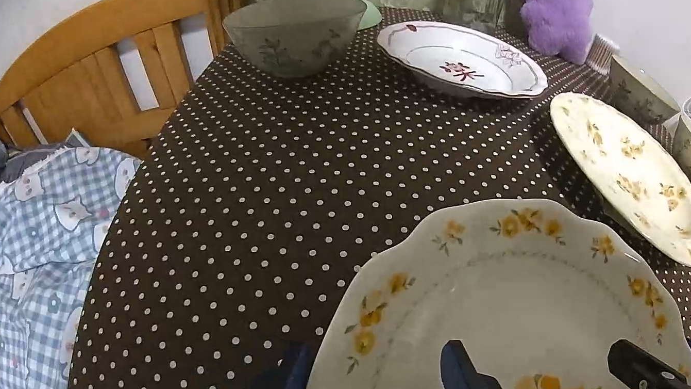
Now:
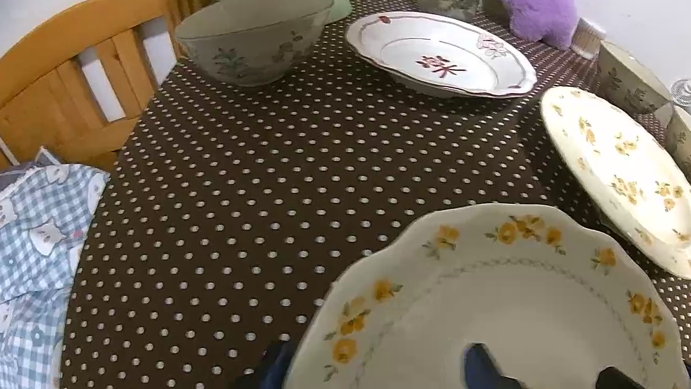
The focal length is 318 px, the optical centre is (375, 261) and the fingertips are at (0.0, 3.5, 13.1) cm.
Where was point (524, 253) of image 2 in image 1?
[527, 245]
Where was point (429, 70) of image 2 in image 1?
[450, 74]
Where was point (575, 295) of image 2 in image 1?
[577, 283]
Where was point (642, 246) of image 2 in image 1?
[643, 231]
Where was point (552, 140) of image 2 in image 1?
[560, 139]
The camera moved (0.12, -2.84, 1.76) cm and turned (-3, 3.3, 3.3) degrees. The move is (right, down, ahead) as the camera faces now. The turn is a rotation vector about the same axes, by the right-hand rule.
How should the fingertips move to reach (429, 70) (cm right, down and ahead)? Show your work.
In image 1: (450, 74)
Lens distortion: too large to triangulate
Estimated depth ≈ 24.3 cm
Right of the camera ≈ 4.8 cm
Down from the camera ≈ -17.0 cm
From the fingertips = (right, down, depth) - fingertips = (4.8, -17.0, 24.3) - (0.0, 3.5, 13.1) = (4.8, -20.5, 11.2) cm
Between the fingers? no
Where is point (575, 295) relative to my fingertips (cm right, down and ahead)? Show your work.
In image 1: (577, 283)
Lens distortion: too large to triangulate
Estimated depth ≈ 14.1 cm
Right of the camera ≈ 10.4 cm
Down from the camera ≈ 1.7 cm
From the fingertips = (right, down, depth) - fingertips = (10.4, 1.7, 14.1) - (0.0, 3.5, 13.1) = (10.4, -1.8, 1.0) cm
Between the fingers? no
